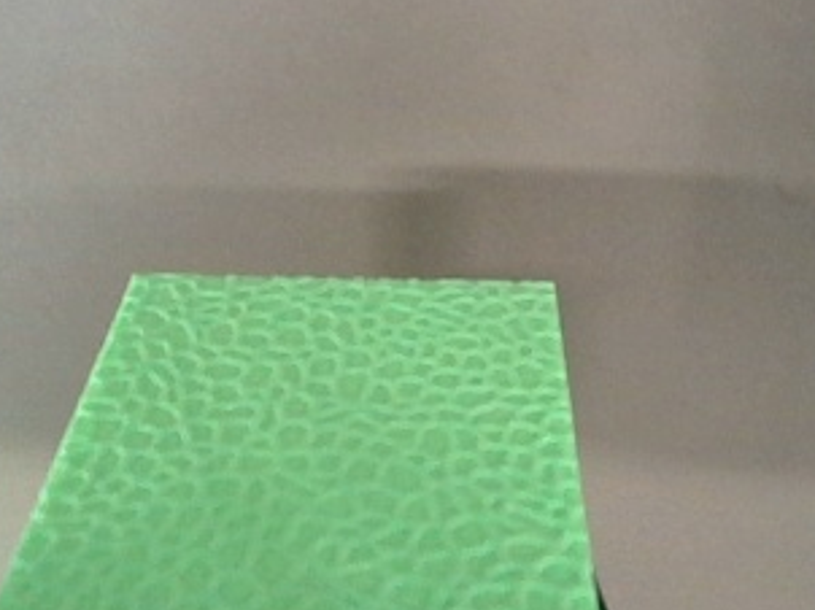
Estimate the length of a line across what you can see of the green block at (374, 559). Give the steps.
Real size ≈ 5.9 cm
Endpoints: (18, 556), (590, 562)
Size in the image = √((590 − 18)² + (562 − 556)²) = 572 px
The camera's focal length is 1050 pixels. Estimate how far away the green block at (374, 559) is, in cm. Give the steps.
Distance = focal length × real size / size in the image = 1050 × 5.9 / 572 = 10.8 cm
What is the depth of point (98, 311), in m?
0.220
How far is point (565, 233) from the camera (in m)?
0.196
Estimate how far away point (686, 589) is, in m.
0.242
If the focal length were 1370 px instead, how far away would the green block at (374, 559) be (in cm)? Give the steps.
Distance = focal length × real size / size in the image = 1370 × 5.9 / 572 = 14.1 cm
